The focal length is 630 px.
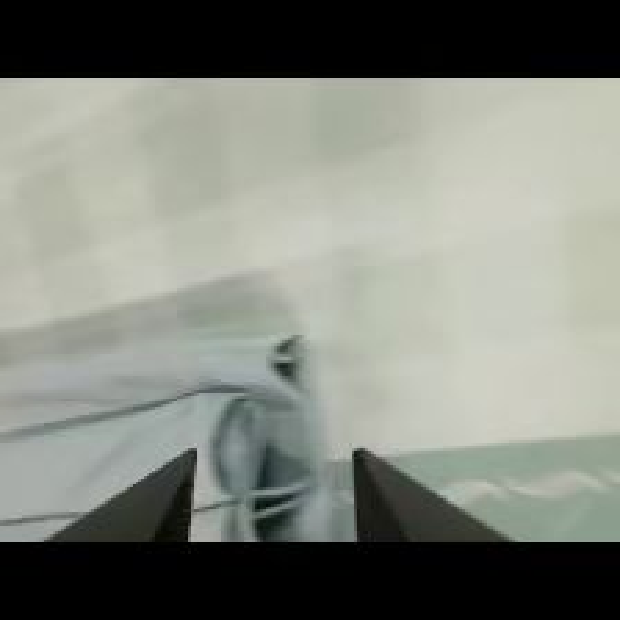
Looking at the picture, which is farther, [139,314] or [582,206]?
[139,314]

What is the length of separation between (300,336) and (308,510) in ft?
0.279

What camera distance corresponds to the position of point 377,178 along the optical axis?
23.7 cm

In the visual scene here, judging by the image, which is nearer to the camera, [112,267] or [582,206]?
[582,206]

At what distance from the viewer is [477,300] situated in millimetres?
237

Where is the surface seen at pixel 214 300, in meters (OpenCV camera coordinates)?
(-0.025, -0.020, 0.288)

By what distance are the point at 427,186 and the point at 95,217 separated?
0.515 feet

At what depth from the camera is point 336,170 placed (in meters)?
0.243

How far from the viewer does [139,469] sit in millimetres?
342

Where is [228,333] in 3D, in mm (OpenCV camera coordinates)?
(-19, -5, 290)

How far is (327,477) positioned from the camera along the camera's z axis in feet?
0.953

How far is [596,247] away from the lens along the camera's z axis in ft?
0.703

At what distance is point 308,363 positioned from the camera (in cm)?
27.7

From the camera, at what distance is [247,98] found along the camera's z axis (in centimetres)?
24.7

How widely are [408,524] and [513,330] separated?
0.119 meters

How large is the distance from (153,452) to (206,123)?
0.169m

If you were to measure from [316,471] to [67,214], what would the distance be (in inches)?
6.73

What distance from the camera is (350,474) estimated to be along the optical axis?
0.286 meters

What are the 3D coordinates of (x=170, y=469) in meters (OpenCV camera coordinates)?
(-0.027, 0.034, 0.174)

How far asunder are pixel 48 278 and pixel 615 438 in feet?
0.879

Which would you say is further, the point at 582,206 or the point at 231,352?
the point at 231,352
